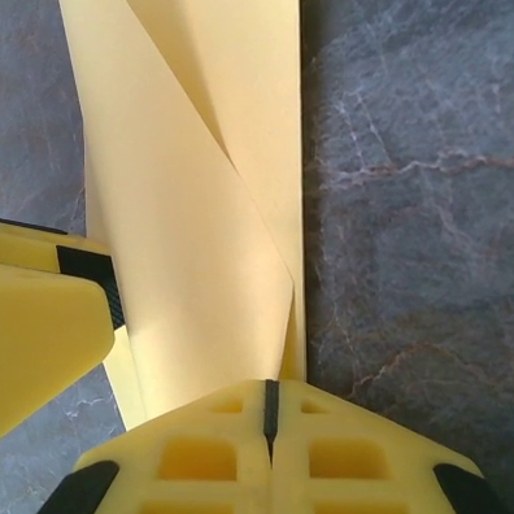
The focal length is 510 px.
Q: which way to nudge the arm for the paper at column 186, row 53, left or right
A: left
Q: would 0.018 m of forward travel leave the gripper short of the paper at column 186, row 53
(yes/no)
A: Yes.
